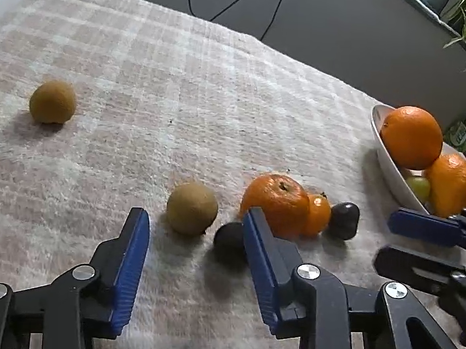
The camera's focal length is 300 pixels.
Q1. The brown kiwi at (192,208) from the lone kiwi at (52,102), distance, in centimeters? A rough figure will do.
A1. 9 cm

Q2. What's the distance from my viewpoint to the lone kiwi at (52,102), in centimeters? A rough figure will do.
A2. 15 cm

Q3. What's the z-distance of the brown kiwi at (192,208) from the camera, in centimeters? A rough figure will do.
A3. 14 cm

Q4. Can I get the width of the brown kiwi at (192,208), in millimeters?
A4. 25 mm

